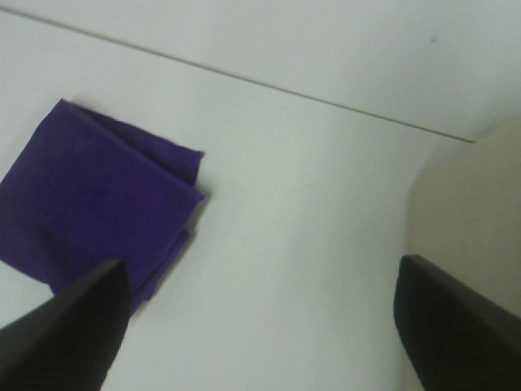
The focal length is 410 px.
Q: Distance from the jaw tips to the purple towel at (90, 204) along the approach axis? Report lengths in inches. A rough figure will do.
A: approximately 9 inches
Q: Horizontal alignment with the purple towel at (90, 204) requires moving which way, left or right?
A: left
